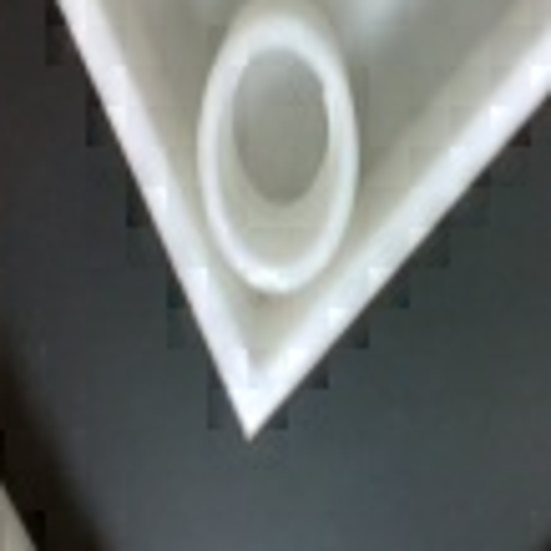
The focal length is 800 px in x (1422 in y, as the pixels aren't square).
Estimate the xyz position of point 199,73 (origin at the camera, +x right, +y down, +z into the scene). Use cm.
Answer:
(-1.8, -2.6, 18.6)

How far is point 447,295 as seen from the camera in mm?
195

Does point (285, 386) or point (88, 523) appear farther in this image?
point (88, 523)

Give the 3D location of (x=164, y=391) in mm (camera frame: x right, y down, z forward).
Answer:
(-27, 16, 201)

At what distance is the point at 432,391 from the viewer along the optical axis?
20.0 centimetres

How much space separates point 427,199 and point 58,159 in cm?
8.7

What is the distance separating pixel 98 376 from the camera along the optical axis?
20.1 centimetres

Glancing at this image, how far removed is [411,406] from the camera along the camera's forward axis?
20.1cm

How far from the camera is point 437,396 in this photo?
0.200 m

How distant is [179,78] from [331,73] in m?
0.042

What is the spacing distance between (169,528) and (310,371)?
1.70 inches

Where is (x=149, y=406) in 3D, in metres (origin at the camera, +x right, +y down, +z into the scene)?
(-0.031, 0.018, 0.202)

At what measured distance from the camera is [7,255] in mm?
196

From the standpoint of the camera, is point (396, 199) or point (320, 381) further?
point (320, 381)

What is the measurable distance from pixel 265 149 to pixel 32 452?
7.3cm

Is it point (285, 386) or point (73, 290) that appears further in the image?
point (73, 290)

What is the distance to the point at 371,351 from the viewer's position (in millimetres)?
198

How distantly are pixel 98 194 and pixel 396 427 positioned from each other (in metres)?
0.080

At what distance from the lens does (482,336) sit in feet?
0.645

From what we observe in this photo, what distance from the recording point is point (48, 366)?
0.201 meters

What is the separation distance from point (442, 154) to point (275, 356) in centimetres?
4.3
